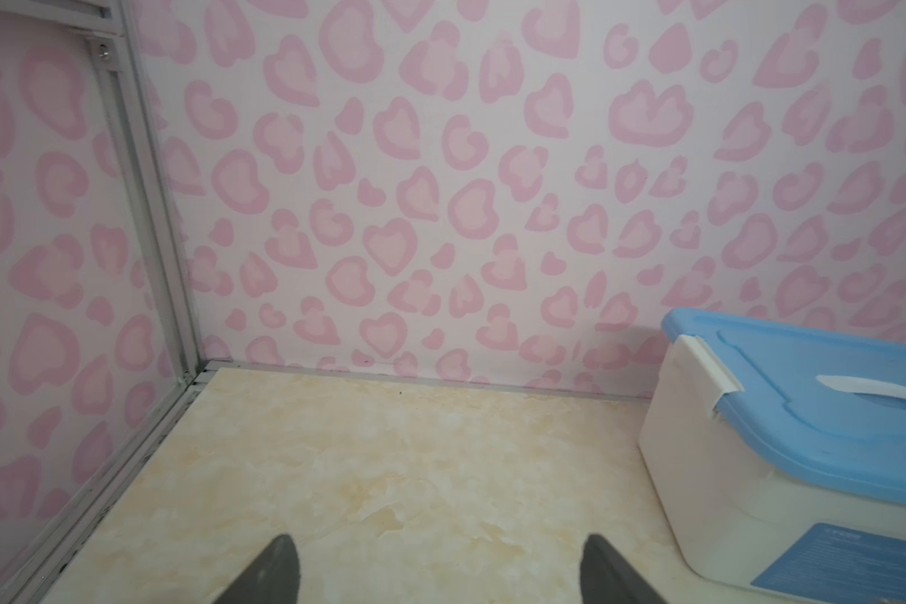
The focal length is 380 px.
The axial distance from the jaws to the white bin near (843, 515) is 5.4 inches.
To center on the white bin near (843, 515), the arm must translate right.
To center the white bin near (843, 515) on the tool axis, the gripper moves 12.4 inches right and 6.1 inches down.
